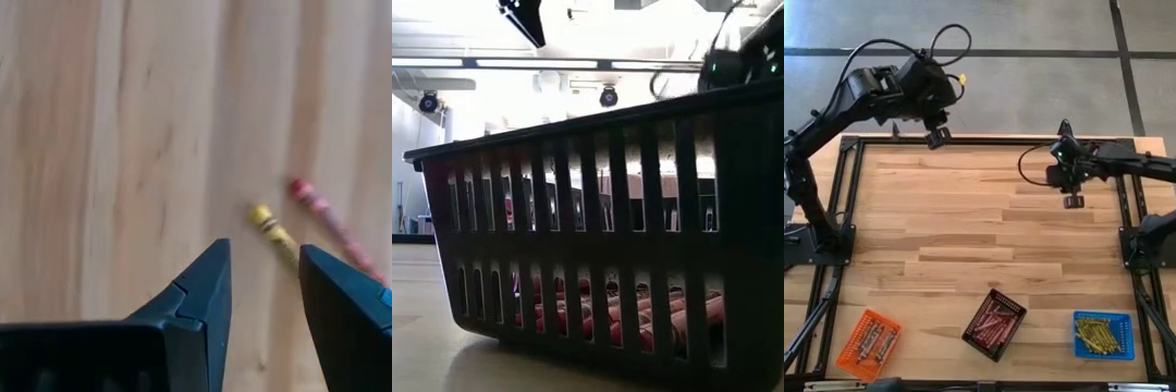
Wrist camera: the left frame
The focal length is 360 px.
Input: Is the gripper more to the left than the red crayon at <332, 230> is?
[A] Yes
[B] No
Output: [A] Yes
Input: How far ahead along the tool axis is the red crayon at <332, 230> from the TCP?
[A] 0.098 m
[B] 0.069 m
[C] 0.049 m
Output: [A] 0.098 m
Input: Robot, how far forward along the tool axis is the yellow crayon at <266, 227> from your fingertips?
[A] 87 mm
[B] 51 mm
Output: [A] 87 mm
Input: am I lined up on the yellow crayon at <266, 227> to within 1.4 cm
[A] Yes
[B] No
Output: [B] No
